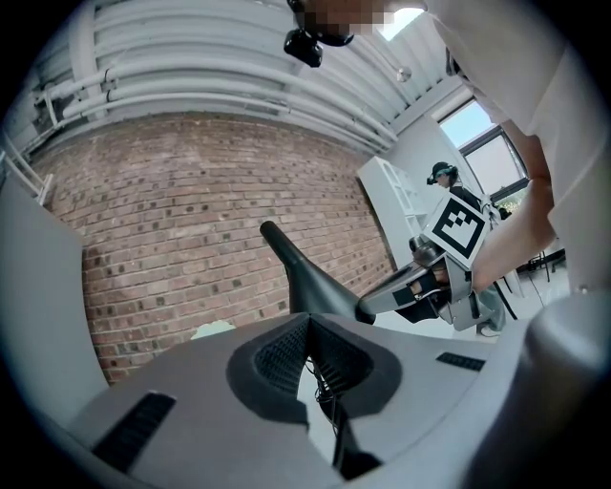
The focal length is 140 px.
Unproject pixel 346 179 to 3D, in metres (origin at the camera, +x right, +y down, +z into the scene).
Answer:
(0.396, -0.653, 1.377)

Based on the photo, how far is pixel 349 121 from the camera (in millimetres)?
1372

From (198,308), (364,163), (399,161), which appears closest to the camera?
(198,308)

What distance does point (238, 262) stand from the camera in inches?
26.29

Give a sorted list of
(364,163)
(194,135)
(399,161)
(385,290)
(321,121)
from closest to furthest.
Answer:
(385,290) → (194,135) → (321,121) → (364,163) → (399,161)

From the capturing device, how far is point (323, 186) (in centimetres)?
115.0

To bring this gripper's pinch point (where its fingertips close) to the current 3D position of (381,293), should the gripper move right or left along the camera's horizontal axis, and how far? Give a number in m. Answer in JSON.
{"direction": "right", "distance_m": 0.084}

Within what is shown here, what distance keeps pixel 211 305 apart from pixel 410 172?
286.2 centimetres

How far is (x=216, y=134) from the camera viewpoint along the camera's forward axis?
0.790 meters

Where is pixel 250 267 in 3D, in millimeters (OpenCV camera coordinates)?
(-285, 126, 691)

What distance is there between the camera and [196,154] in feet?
2.244

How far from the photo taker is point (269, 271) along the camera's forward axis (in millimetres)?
732

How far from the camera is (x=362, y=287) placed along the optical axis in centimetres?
103.0

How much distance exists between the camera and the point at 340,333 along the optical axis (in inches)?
3.04

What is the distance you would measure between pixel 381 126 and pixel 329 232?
5.924 feet

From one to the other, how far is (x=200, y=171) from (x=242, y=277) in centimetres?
66.4

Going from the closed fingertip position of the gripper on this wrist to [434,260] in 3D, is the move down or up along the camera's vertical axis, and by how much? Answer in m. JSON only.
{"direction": "up", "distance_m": 0.034}

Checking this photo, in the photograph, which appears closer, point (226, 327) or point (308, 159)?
point (226, 327)

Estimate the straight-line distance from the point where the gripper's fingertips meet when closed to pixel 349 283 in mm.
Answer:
950

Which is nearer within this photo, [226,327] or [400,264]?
[226,327]

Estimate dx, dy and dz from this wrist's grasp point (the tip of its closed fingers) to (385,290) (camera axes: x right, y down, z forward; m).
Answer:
(0.088, 0.006, 0.051)

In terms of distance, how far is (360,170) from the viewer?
138.8 cm

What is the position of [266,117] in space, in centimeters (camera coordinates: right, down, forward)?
(-39.0, -120.8, 110.7)

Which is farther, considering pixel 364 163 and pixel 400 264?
pixel 364 163

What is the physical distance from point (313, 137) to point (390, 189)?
97.9 centimetres

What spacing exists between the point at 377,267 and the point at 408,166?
75.18 inches

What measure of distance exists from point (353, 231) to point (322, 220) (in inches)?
12.63
